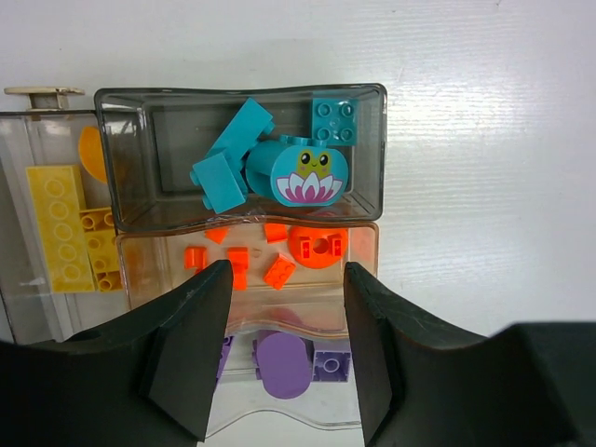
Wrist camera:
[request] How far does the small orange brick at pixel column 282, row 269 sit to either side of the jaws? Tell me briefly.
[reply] About 0.8 centimetres left.
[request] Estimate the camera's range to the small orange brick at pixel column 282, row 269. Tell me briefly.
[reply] 28.7 centimetres from the camera.
